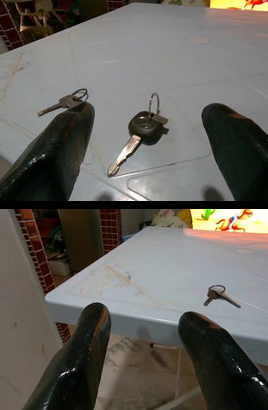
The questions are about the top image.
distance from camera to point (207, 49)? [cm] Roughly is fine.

about 35 centimeters

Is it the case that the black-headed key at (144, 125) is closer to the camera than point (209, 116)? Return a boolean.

false

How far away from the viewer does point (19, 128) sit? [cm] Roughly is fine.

about 21 centimeters

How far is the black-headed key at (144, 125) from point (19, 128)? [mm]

about 155 millimeters

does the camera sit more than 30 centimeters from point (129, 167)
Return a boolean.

false

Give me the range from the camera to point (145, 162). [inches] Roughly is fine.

about 6 inches

